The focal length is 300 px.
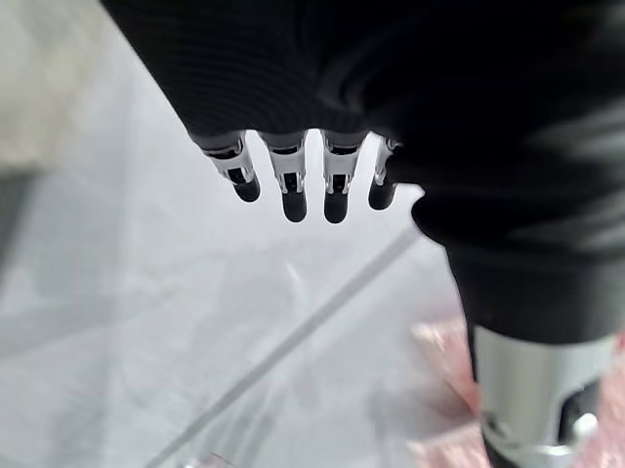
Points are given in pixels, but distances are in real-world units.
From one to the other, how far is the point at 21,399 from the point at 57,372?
3.85 inches

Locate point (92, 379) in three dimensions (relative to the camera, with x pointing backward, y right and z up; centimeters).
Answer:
(-38.6, -28.6, -16.2)

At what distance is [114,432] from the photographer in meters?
0.428

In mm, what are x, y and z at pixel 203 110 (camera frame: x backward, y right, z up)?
(-80, -30, 37)

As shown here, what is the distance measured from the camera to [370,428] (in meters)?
0.375

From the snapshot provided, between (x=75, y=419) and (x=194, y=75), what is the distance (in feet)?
1.797

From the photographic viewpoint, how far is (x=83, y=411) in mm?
415

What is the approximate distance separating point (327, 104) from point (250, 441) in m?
0.452

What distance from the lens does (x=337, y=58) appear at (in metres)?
0.052

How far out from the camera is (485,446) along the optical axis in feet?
0.296

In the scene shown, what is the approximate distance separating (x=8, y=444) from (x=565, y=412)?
0.731m

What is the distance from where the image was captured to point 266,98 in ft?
0.235

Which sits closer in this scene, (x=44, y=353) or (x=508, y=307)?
(x=508, y=307)

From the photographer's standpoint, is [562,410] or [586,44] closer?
[586,44]

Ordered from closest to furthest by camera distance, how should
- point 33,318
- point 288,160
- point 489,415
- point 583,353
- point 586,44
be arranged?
point 586,44 < point 583,353 < point 489,415 < point 288,160 < point 33,318

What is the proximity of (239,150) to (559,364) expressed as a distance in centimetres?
11.4

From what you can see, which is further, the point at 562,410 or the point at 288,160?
the point at 288,160

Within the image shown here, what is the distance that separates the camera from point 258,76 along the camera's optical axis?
6.4 centimetres

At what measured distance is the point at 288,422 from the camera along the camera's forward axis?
1.270 feet

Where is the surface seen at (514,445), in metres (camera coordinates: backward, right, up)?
(-0.079, 0.050, -0.050)

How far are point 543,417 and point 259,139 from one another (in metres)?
0.234

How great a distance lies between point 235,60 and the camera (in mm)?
60

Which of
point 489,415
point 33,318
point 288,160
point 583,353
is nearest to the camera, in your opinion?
point 583,353
